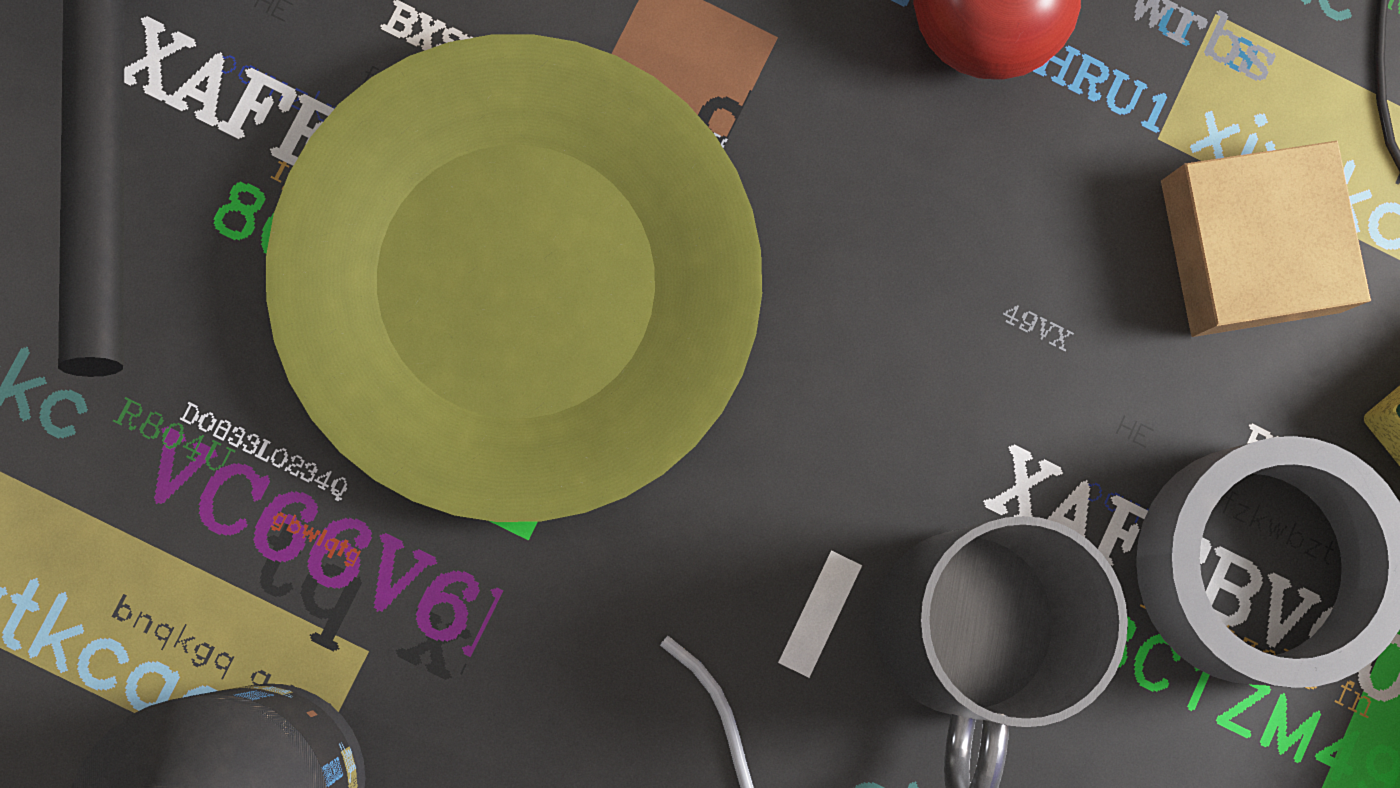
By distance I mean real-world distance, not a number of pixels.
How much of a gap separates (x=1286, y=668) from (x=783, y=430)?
219mm

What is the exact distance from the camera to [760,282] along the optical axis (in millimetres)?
839

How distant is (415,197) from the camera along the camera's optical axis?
2.772 ft

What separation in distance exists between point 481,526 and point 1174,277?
307 mm

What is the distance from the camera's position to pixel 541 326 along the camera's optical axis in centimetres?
84.3

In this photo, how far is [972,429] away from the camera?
857mm

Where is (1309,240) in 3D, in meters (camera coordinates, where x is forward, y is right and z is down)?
(0.843, 0.247, -0.062)

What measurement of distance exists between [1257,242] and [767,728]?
0.915 feet

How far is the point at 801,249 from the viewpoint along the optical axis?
2.821 feet

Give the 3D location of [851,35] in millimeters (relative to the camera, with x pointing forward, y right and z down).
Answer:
(872, 64, -150)

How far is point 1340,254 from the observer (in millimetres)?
843

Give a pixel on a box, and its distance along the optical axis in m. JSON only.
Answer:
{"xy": [1265, 238], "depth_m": 0.841}

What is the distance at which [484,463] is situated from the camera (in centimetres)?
82.7

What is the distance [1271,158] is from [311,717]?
17.31 inches

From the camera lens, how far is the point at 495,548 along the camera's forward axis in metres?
0.835
